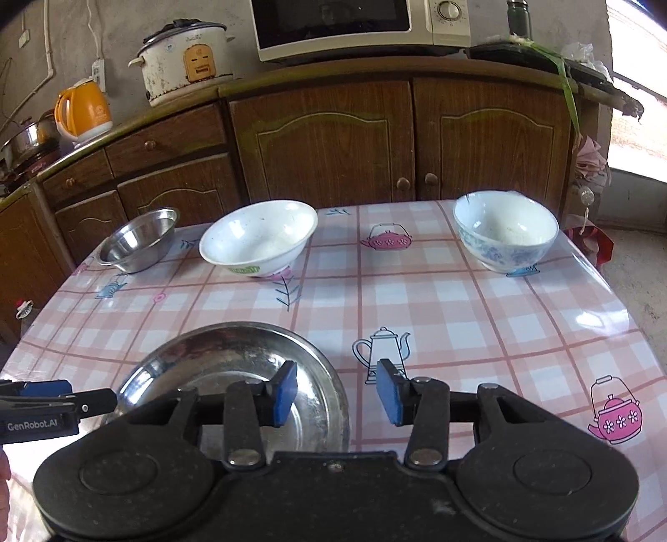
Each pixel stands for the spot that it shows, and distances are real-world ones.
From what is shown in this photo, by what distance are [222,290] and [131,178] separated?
58.1 cm

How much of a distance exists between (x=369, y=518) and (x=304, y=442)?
0.608 ft

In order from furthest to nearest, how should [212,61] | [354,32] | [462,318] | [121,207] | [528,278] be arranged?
[121,207], [212,61], [354,32], [528,278], [462,318]

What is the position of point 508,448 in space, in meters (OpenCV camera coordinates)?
(0.038, 0.034, 0.054)

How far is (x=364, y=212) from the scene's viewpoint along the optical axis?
485 mm

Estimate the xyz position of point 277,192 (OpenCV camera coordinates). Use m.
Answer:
(-0.128, -0.224, 0.666)

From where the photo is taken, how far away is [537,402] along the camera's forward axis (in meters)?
0.204

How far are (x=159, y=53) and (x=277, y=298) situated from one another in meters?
0.794

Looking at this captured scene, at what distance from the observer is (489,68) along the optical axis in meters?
0.430

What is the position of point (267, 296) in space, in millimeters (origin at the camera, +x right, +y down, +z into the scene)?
(-79, 4, 357)

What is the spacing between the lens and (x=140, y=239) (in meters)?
0.492

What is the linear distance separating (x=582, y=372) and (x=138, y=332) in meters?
0.490

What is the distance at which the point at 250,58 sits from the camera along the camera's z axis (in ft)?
2.754

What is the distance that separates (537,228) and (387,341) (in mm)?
239

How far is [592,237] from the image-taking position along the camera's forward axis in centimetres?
76.9

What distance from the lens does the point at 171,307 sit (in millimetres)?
362

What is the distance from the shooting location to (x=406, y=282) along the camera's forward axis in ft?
1.138

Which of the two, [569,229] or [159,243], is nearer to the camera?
[159,243]

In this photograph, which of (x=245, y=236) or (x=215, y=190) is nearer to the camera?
(x=245, y=236)

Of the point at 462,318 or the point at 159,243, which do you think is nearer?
the point at 462,318

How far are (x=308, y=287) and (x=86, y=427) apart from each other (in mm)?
307

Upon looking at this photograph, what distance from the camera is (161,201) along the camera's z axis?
0.704 metres

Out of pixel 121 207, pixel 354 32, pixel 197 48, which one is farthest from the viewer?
pixel 121 207
